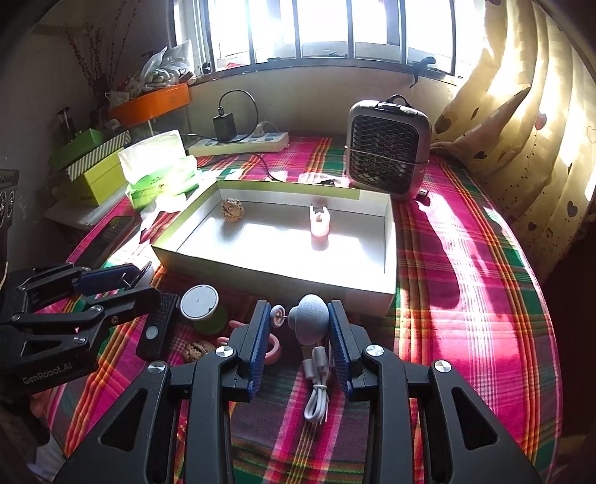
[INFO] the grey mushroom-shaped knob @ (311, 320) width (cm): 2
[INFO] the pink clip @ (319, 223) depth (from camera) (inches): 10
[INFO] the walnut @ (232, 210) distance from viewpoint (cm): 27
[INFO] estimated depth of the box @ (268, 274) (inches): 7
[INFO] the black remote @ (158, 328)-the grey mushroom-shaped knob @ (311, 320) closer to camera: grey mushroom-shaped knob
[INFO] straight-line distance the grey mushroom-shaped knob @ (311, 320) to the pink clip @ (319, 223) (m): 0.16
